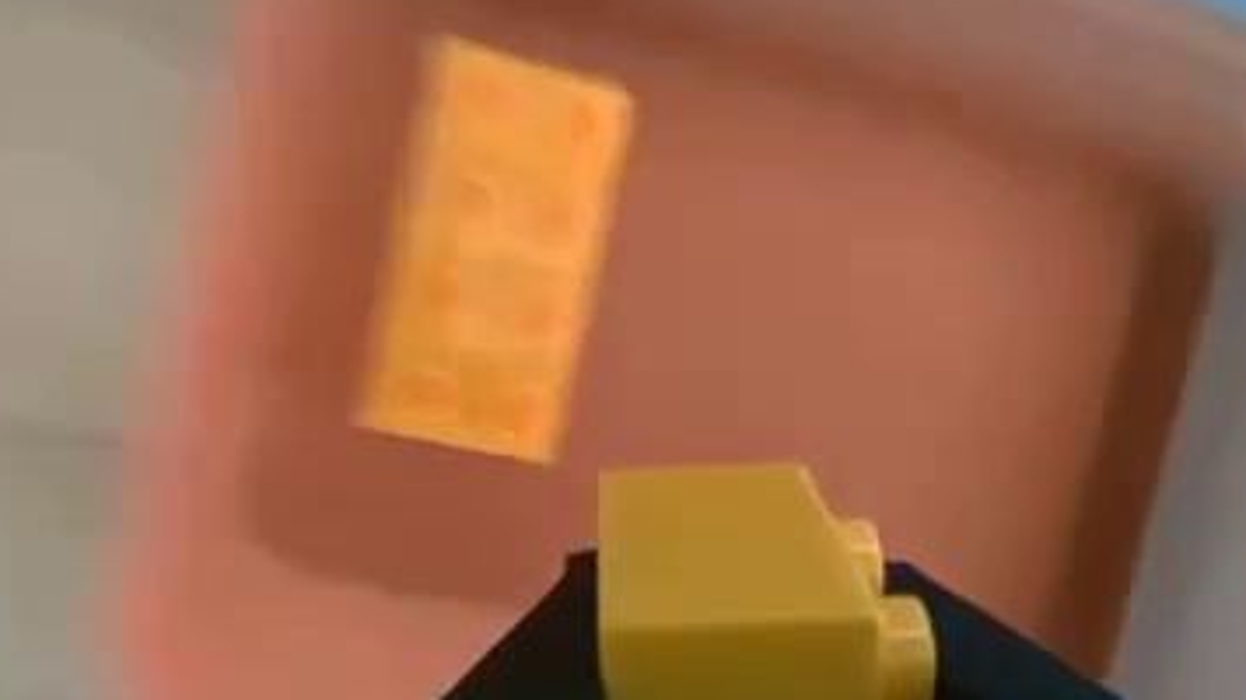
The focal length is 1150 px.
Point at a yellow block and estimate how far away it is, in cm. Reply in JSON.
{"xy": [523, 131], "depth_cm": 21.6}
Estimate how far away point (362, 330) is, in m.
0.213
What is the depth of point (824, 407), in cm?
23.8
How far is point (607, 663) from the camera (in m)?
0.082
